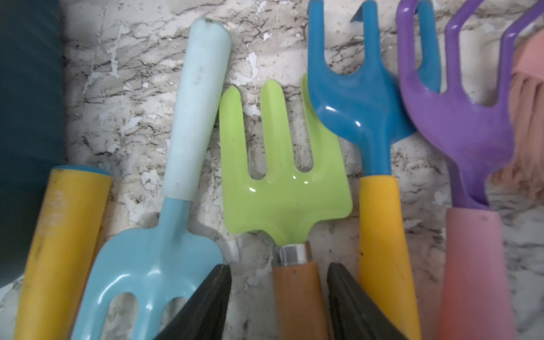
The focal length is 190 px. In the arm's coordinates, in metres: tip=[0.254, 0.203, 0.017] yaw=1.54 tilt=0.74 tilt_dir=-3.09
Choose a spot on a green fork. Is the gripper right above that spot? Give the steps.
Green fork: pixel (278, 204)
Where the gripper would land: (274, 277)
Offset right in the image: about 0.003 m
Offset up in the image: about 0.033 m
Image right, in the arm's axes = (cos(yaw), sin(yaw)) = (cos(1.54), sin(1.54)) = (0.031, 1.000)
Image up, in the arm's axes = (-sin(yaw), cos(yaw)) = (-1.000, 0.031)
Move = offset right * image right + offset up * image up = 0.003 * (0.031, 1.000) + 0.033 * (-1.000, 0.031) = (-0.033, 0.004) m
Goal = tip + move = (0.254, 0.203) + (-0.033, 0.004) = (0.221, 0.207) m
Length of the move = sqrt((-0.033)^2 + 0.004^2) = 0.033 m
Lined up (within 0.02 m)? 0.033 >= 0.02, so no
